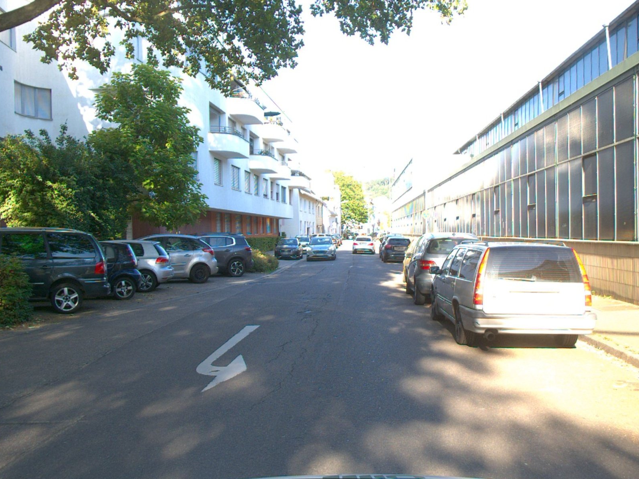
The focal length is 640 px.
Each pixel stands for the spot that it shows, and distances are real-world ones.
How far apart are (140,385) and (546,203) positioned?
14.4m

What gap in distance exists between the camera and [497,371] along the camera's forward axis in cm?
717

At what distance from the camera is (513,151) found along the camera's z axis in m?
22.1

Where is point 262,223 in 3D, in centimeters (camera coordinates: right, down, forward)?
(-539, -149, 6190)

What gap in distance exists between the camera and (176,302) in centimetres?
1588

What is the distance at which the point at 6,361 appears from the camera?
27.9ft

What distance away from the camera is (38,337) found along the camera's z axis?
34.7 feet

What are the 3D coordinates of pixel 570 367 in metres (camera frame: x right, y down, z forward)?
(2.93, 1.42, 7.43)

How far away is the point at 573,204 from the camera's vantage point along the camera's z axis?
1603 cm

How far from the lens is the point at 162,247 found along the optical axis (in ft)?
64.4

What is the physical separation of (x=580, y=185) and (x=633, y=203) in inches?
120

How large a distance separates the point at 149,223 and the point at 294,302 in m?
22.4

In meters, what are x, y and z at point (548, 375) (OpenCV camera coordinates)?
(2.53, 1.43, 7.05)

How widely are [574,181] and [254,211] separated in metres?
36.2

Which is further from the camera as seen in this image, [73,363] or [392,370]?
[73,363]

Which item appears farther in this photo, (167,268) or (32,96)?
(32,96)

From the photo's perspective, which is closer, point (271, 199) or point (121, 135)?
point (121, 135)

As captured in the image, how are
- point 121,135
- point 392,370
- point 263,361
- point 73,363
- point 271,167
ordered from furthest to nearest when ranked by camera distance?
1. point 271,167
2. point 121,135
3. point 73,363
4. point 263,361
5. point 392,370

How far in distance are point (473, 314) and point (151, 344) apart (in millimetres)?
4546

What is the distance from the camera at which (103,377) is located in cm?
728

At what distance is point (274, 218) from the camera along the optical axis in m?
67.1

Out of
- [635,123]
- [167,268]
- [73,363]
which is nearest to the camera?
[73,363]

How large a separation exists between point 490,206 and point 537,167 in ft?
23.0
